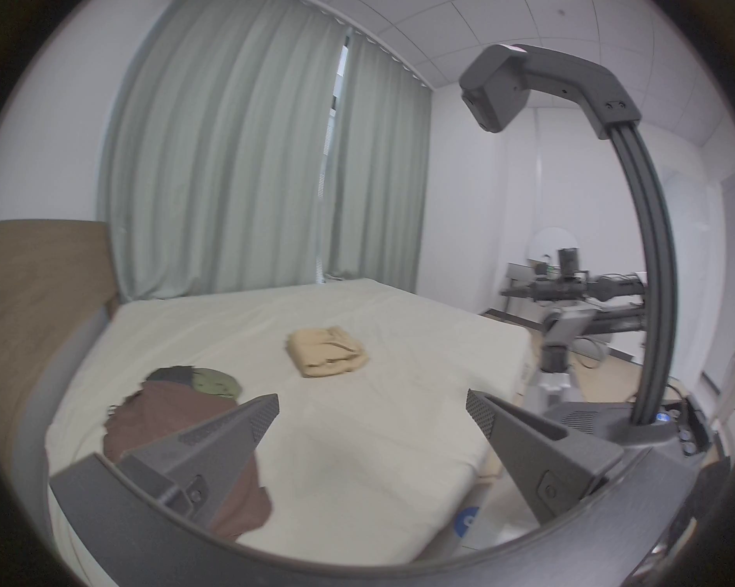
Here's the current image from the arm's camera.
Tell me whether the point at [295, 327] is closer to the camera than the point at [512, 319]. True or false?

true

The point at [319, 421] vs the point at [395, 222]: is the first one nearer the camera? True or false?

true

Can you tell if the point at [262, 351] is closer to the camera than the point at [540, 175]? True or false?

true

